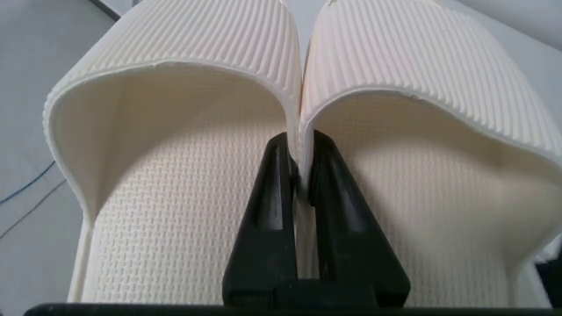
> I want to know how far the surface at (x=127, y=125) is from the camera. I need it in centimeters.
21 cm.
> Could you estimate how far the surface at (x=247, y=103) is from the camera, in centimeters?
21 cm.
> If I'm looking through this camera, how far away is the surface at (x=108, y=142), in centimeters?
20 cm.
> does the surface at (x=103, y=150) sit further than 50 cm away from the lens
No.
